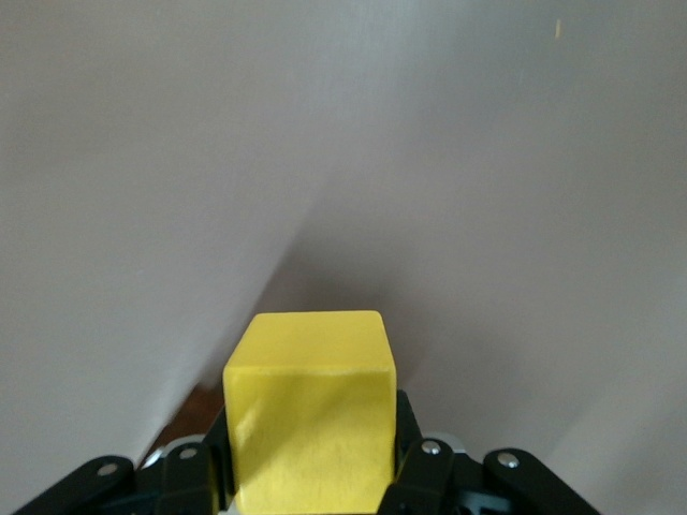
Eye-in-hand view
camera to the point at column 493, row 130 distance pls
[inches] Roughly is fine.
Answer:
About 14 in
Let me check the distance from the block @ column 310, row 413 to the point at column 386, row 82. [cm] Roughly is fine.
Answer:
About 30 cm
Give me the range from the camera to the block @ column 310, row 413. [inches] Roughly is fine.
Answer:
About 5 in
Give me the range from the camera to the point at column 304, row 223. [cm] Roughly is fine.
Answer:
About 38 cm
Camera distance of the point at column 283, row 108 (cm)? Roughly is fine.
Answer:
About 35 cm
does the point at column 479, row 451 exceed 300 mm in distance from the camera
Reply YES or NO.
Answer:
YES
